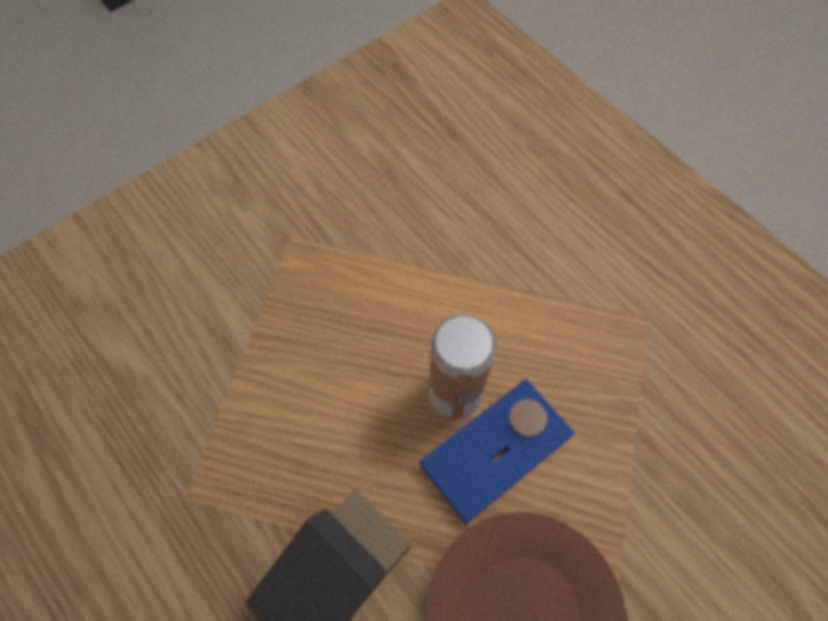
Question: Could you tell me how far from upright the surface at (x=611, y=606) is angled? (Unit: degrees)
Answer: 75

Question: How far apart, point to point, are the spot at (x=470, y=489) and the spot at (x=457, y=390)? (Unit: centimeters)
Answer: 10.1

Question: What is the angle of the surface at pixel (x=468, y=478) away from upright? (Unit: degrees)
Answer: 90

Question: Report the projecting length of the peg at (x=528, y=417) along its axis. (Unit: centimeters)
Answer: 0.7

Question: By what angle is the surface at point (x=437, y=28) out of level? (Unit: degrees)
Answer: 0

